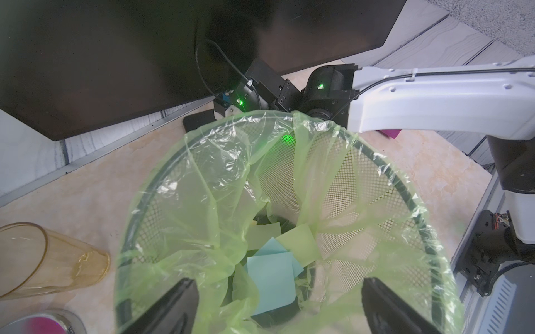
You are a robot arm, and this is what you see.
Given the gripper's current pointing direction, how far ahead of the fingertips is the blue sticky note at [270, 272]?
12.6 cm forward.
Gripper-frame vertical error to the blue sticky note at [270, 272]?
16.4 cm down.
